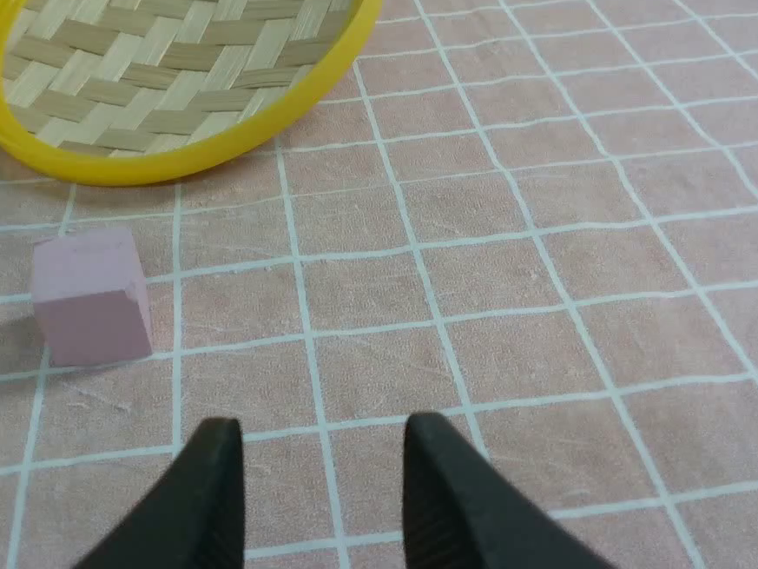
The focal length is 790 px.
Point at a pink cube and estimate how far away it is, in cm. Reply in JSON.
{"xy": [87, 270], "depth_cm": 26.7}
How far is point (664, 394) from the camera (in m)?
0.26
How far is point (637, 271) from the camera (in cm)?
29.6
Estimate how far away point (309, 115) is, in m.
0.39
